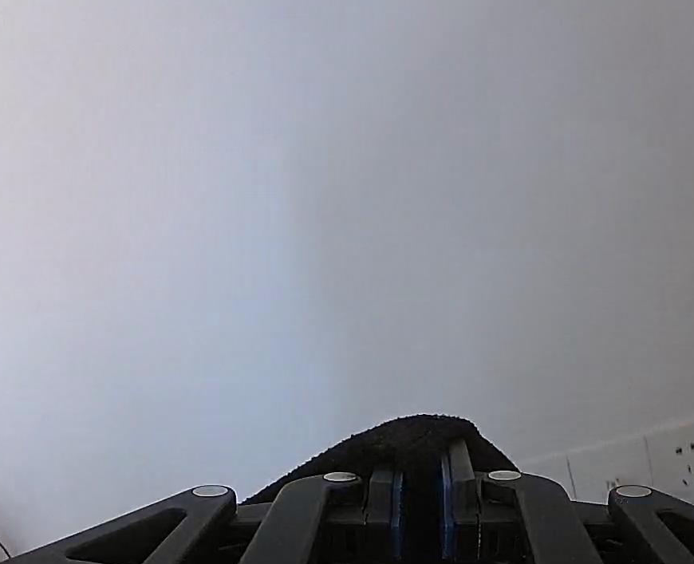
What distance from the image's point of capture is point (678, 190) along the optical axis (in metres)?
0.506

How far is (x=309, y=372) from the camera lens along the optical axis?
624mm

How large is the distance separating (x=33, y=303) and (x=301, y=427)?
0.388 metres

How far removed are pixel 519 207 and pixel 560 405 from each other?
20.5 centimetres

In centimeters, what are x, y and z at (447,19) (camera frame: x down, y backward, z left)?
(-25.7, -53.9, -9.2)

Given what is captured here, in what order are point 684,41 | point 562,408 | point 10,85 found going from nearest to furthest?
point 684,41, point 562,408, point 10,85

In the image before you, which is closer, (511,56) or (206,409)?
(511,56)

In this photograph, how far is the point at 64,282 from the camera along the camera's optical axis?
686mm

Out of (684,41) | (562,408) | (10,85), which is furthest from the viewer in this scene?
(10,85)

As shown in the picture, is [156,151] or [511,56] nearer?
[511,56]

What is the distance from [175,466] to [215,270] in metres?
0.237

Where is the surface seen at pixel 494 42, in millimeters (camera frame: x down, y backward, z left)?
(-231, -530, -137)

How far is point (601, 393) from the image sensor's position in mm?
562

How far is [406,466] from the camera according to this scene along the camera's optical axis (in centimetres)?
10.4

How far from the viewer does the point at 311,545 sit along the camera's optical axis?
0.072 meters

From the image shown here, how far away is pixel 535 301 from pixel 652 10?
31.5 centimetres

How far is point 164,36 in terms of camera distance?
0.621 metres

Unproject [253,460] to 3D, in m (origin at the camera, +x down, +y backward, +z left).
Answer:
(0.197, -0.644, 0.107)

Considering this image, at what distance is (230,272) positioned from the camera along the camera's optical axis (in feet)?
2.079

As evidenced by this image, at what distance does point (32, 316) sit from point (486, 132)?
0.592 m

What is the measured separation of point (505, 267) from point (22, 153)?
24.09 inches

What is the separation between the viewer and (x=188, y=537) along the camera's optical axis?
74 mm
